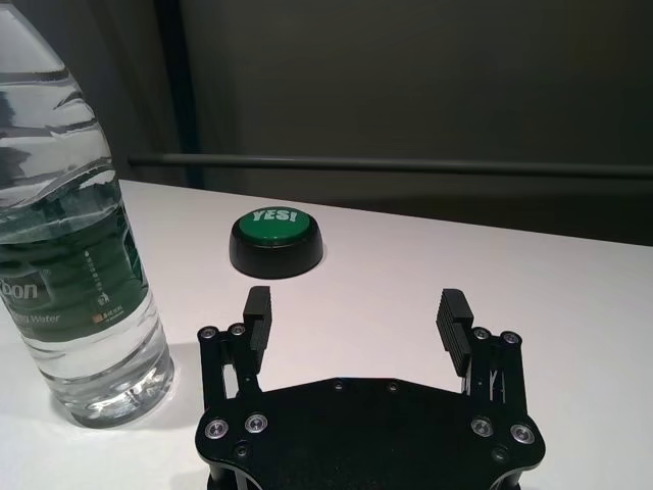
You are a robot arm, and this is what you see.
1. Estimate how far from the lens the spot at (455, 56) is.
Looks like 0.783 meters.
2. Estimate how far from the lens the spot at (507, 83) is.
Looks like 0.793 meters.
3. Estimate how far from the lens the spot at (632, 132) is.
Looks like 0.804 meters.
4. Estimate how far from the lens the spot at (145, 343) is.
Looks like 0.224 meters.
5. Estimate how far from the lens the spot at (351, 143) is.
Looks like 0.911 meters.
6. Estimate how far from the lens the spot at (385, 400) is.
Looks like 0.108 meters.
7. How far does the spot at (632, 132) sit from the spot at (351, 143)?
It comes to 0.571 meters.
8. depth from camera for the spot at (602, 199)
Looks like 0.892 meters.
